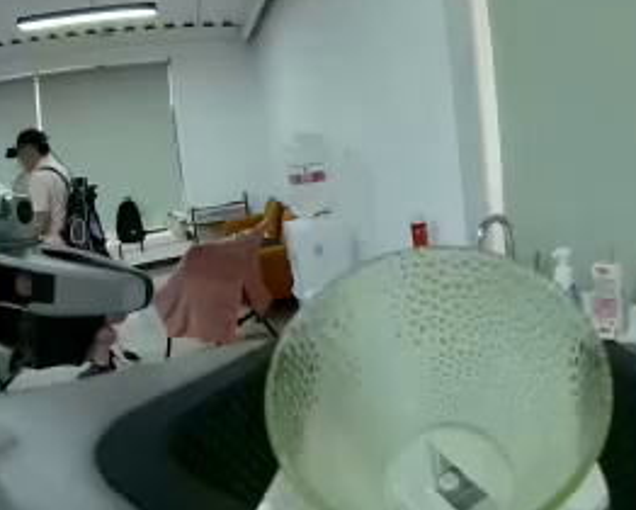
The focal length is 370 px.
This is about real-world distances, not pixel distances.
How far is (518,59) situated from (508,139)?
0.891 ft

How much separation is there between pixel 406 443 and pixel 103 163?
5516 millimetres

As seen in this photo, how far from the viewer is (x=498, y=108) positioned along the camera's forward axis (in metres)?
1.040

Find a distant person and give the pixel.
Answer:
(32,180)

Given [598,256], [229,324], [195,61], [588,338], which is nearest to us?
[588,338]

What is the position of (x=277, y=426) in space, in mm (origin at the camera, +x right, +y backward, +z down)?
(-10, -86, 38)

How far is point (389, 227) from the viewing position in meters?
1.728

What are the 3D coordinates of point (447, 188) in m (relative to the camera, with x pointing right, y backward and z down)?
(0.439, -1.192, -0.221)

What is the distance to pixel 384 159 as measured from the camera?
1589mm

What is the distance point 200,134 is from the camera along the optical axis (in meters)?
4.795

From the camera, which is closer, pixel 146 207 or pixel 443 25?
pixel 443 25

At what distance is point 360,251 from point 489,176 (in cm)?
113.0

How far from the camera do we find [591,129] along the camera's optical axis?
73.6 cm

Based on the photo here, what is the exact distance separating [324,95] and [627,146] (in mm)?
1858

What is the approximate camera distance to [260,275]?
8.225 feet

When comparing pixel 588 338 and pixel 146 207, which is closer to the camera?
pixel 588 338

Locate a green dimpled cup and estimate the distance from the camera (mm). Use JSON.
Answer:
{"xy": [435, 399], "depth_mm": 101}

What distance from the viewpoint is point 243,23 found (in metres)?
4.140

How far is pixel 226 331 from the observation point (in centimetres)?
220.5
